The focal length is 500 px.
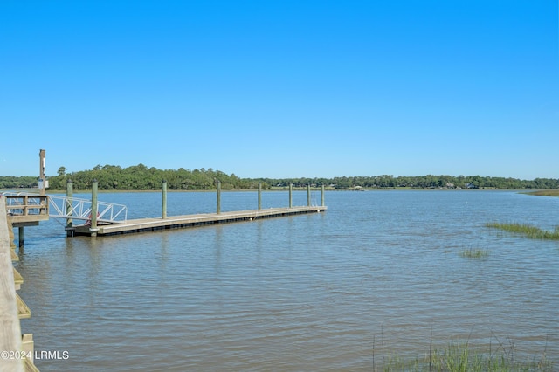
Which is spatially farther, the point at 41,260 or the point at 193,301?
the point at 41,260

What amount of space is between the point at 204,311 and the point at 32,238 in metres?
18.4

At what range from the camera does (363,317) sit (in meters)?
10.3

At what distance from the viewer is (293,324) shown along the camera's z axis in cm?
970

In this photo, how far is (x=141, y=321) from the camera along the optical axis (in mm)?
9789

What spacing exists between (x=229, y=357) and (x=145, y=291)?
537 centimetres

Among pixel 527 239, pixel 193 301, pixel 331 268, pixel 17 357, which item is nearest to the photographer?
pixel 17 357

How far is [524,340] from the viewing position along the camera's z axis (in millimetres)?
8977

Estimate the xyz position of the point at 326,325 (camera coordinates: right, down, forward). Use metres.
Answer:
(0.90, 2.69, 9.66)

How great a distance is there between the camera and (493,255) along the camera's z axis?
770 inches

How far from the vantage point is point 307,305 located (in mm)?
11234

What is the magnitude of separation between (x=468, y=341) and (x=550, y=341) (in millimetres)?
1501

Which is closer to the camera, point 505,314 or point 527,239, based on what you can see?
point 505,314

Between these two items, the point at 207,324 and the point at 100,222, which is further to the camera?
the point at 100,222

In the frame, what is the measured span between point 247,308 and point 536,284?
8315 millimetres

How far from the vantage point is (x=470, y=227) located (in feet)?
109

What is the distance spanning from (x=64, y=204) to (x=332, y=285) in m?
16.0

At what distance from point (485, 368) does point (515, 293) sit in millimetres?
5943

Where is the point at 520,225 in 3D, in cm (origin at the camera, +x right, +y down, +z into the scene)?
(1452, 240, 3023)

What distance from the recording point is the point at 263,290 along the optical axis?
12.8 metres

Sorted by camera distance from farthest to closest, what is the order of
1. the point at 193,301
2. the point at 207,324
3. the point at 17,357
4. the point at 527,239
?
the point at 527,239 > the point at 193,301 > the point at 207,324 > the point at 17,357

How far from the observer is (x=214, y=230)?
29812 mm

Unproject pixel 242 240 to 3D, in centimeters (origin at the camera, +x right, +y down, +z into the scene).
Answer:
(-186, 274, 2514)
